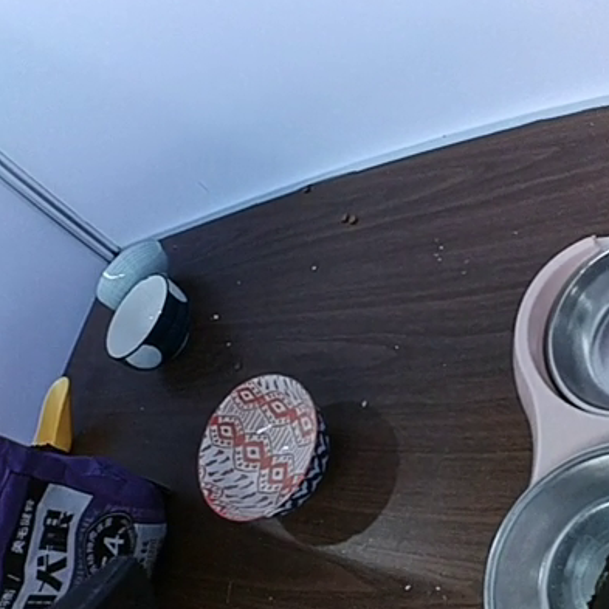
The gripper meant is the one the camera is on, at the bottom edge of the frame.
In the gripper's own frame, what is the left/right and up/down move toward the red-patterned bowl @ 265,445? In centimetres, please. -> 8 centimetres to the left, 16 centimetres down.
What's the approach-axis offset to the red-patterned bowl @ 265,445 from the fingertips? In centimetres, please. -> Roughly 25 centimetres.
